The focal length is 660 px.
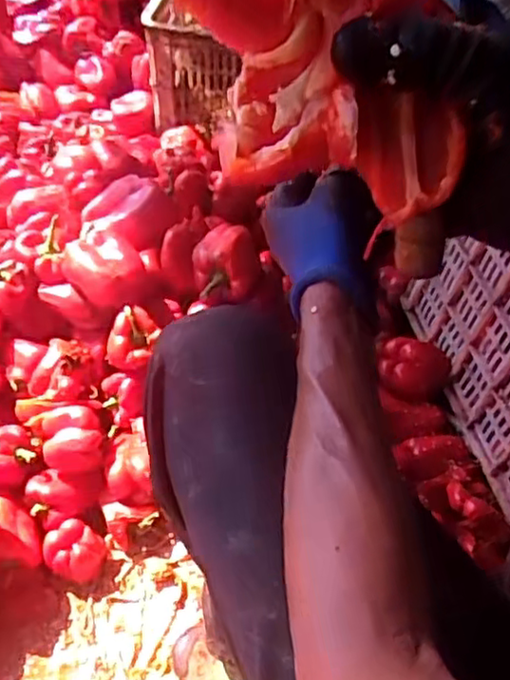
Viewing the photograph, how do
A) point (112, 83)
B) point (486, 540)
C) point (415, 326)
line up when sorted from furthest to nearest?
1. point (112, 83)
2. point (415, 326)
3. point (486, 540)

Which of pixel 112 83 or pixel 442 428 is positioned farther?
pixel 112 83

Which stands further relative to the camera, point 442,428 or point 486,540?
point 442,428

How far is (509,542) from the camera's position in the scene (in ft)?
2.75

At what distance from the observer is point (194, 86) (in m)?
1.38

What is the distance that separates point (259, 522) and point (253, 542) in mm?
12

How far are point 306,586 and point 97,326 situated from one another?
2.294 ft

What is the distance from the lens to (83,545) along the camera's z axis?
30.92 inches

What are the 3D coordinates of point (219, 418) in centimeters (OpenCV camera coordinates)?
(-2.2, 4.9, 40.5)

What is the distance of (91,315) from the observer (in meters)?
0.94

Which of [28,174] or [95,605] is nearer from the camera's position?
[95,605]

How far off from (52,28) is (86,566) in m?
1.36

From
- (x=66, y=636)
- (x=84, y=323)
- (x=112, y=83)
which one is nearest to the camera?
(x=66, y=636)

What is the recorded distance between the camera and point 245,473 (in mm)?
392

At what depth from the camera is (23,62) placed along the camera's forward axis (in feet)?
5.57

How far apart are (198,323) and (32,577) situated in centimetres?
52.0

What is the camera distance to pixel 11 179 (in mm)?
1072

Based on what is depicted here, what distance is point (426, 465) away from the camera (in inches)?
34.31

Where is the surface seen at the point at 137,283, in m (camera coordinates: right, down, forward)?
(-0.153, -0.070, 0.887)

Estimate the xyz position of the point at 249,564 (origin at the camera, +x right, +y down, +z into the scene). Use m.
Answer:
(-0.004, 0.132, 0.375)

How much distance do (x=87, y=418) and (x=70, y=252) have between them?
224 millimetres

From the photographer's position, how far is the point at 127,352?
0.85 metres
